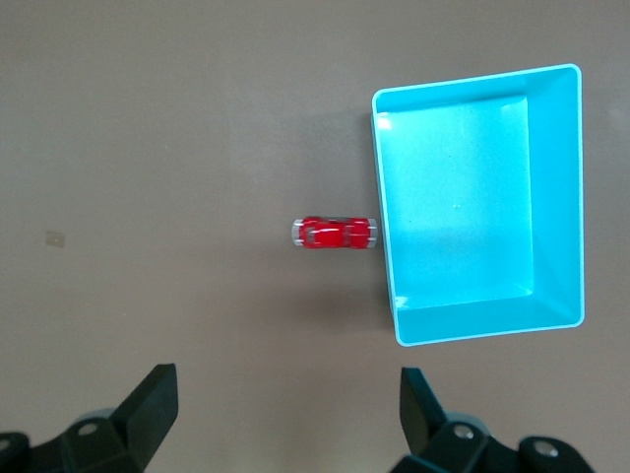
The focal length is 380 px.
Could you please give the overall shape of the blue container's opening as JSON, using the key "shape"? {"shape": "rectangle with rounded corners"}
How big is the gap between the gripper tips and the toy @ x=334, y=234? ~37.5 centimetres.
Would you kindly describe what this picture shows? The picture shows a small red toy car beside a bright blue plastic bin on a plain greyish-brown surface, with two black gripper fingers at the bottom edge.
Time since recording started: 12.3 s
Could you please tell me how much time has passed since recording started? 12.3 seconds
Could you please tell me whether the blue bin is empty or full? The blue bin is empty.
